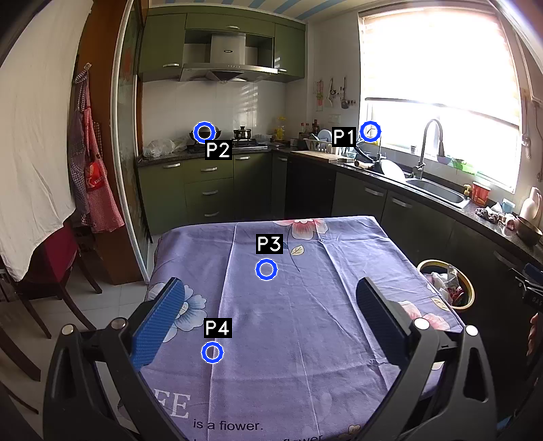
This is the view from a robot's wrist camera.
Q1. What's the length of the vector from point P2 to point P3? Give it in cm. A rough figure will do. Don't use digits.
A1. one hundred seventy-three centimetres

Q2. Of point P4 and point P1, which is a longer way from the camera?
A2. point P1

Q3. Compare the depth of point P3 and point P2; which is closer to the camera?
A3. point P3

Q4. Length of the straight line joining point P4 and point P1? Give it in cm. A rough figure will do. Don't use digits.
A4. one hundred ninety centimetres

